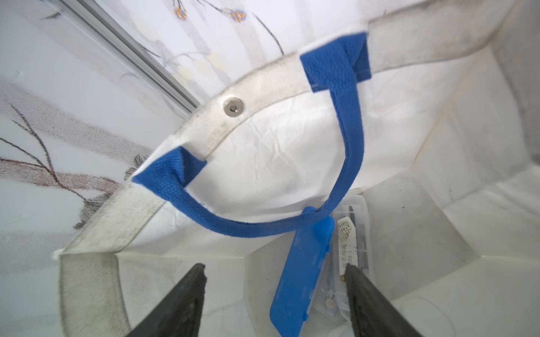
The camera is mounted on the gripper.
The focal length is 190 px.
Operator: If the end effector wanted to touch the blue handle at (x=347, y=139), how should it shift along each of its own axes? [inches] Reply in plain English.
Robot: The hand-frame displacement from the fingertips to the blue handle at (x=347, y=139) is 2.3 in right, 1.5 in up and 3.2 in forward.
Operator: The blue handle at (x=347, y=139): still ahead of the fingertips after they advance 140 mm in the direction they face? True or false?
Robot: False.
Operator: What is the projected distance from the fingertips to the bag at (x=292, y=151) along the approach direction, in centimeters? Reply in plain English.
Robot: To be level with the bag at (x=292, y=151), the gripper must still advance 11.6 cm.
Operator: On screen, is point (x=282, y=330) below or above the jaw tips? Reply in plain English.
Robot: Point (x=282, y=330) appears below the jaw tips in the picture.
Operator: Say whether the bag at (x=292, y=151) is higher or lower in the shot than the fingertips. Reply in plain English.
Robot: In the shot, the bag at (x=292, y=151) appears higher than the fingertips.
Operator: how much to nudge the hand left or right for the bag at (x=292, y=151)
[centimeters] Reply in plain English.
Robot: Laterally, the bag at (x=292, y=151) lies away from the gripper tips by 1.8 cm right.
